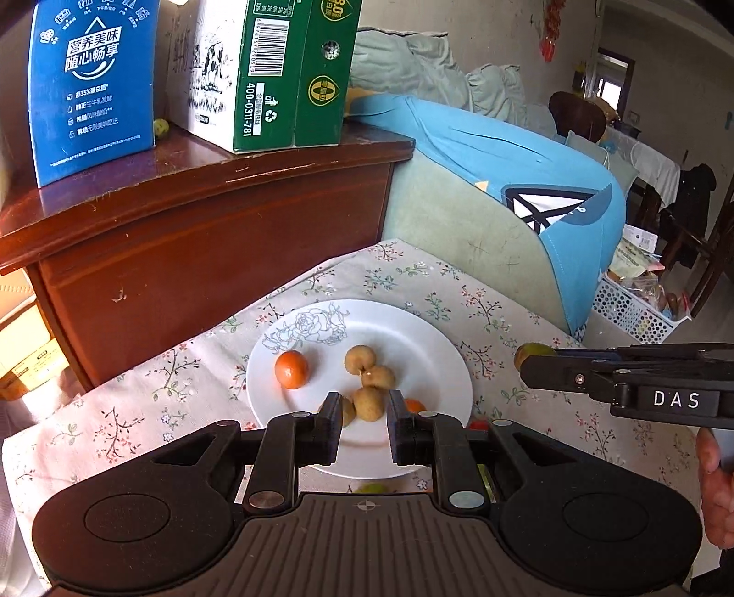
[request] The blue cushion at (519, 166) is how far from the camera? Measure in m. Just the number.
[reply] 0.356
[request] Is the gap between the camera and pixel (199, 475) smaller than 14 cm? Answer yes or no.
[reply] Yes.
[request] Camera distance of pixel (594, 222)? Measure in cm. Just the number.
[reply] 32.2
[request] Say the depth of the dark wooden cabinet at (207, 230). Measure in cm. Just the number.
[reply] 28.3
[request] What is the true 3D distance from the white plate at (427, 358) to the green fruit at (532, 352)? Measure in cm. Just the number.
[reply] 16.0
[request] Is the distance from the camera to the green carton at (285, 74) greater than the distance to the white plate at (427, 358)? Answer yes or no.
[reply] No.
